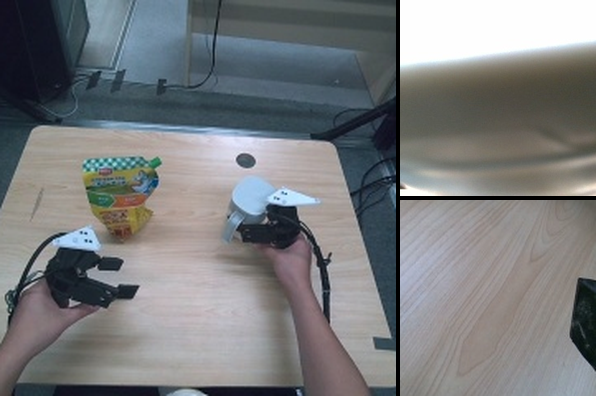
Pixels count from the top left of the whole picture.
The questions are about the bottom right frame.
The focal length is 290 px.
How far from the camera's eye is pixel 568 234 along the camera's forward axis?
30.9 cm

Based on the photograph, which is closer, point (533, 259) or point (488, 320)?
point (488, 320)

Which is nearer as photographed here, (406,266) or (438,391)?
(438,391)

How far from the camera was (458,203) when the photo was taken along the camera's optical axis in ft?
0.858

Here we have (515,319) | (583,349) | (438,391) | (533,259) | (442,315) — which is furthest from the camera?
(533,259)

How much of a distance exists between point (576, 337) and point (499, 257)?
0.153 metres

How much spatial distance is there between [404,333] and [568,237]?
0.659 feet

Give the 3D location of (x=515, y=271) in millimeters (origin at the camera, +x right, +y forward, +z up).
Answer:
(14, 252, 23)

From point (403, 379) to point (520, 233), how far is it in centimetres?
17.4

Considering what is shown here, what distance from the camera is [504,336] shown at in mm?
218

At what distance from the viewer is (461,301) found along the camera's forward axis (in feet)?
0.703

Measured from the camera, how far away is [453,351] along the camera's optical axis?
19.4cm

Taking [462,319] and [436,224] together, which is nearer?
[462,319]

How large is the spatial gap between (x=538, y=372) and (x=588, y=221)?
0.196m

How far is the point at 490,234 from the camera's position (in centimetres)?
26.0

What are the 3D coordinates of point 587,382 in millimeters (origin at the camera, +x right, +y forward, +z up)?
(67, 232, -64)

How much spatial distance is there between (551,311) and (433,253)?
0.110m

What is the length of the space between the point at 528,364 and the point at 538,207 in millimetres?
174

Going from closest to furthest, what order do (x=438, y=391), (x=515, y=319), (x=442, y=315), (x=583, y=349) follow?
1. (x=583, y=349)
2. (x=438, y=391)
3. (x=442, y=315)
4. (x=515, y=319)

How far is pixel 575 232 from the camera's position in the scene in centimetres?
31.6

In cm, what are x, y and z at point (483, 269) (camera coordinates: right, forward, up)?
(-1.3, 23.8, 2.4)

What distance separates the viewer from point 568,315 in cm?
25.7

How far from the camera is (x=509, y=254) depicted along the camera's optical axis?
0.849 ft
